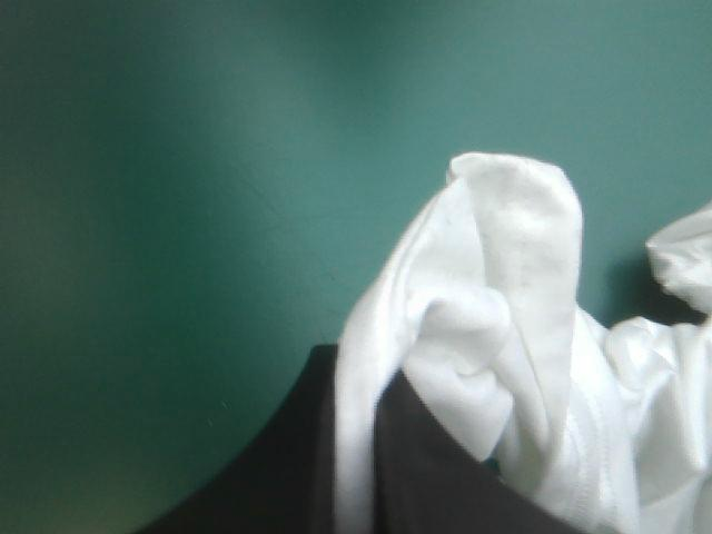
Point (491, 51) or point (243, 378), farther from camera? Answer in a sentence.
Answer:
Of the pair point (491, 51) and point (243, 378), the one farther out is point (491, 51).
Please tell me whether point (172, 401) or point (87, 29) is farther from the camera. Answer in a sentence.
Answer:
Seen from the camera, of point (172, 401) and point (87, 29) the further one is point (87, 29).
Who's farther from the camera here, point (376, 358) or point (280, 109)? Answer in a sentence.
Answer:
For point (376, 358) versus point (280, 109), the deeper object is point (280, 109).
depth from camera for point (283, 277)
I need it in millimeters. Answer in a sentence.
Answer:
The camera sees point (283, 277) at a depth of 377 mm.
